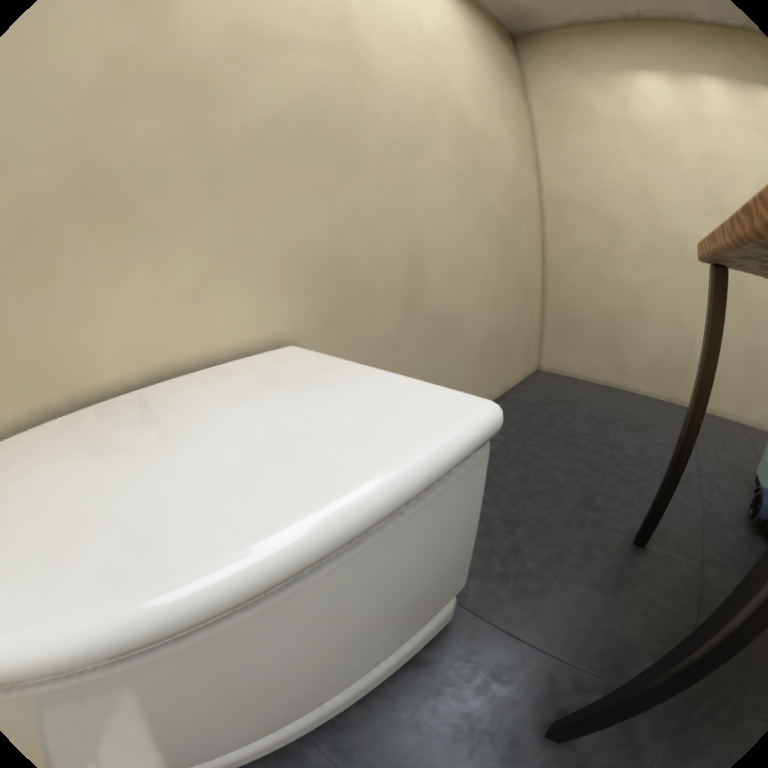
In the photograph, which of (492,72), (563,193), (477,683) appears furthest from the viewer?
(563,193)

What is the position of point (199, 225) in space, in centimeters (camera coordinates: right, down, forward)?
(-39.5, -33.9, 52.6)

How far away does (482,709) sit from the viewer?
331 mm

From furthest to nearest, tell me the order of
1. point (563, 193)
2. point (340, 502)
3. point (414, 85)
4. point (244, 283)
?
point (563, 193) > point (414, 85) > point (244, 283) > point (340, 502)

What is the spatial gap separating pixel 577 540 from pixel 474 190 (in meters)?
1.381

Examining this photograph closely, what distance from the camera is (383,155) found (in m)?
0.795

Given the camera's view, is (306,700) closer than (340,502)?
No

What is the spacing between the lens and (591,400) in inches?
60.36

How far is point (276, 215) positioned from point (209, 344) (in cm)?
34.2

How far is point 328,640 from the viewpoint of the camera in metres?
0.244

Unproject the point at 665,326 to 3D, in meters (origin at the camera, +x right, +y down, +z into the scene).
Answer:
(1.693, -0.346, 1.312)

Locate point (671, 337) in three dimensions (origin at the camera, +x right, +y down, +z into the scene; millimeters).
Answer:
(1731, -280, 1297)

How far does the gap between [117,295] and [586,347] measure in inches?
90.29

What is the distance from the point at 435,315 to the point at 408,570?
0.957 meters

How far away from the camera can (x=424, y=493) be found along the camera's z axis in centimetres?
29.5

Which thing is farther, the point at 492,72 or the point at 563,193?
the point at 563,193

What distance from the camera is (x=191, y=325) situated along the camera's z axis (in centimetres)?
57.5

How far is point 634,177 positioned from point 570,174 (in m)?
0.436

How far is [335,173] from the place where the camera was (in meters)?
0.710

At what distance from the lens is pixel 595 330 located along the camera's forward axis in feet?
5.520

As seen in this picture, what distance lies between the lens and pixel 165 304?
1.716ft

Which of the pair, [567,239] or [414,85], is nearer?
[414,85]

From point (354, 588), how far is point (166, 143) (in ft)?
2.763
